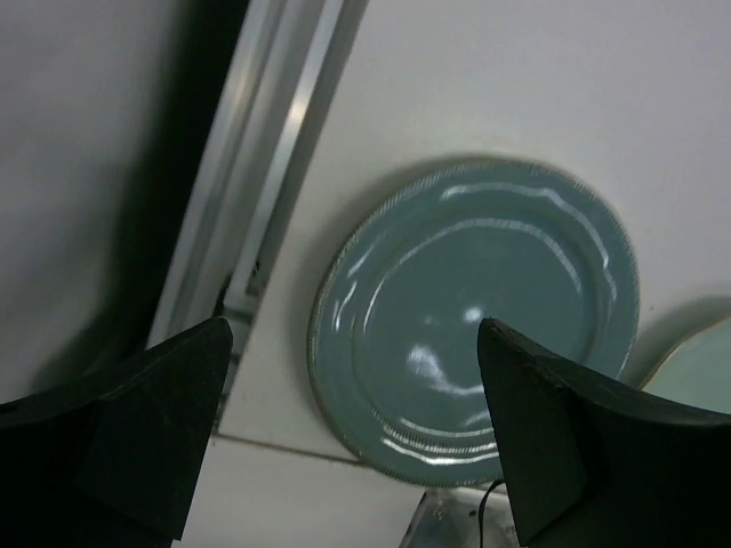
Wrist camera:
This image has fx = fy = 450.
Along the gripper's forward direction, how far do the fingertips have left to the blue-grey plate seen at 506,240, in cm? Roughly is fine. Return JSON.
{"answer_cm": 11}

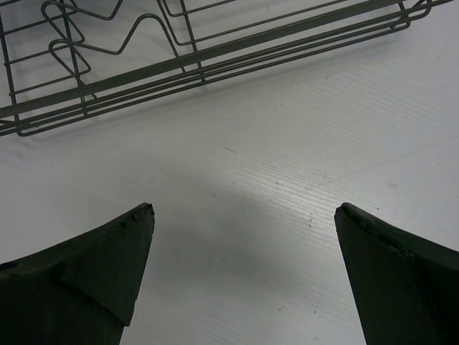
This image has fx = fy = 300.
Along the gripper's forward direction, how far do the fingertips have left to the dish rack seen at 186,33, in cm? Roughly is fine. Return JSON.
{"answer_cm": 21}

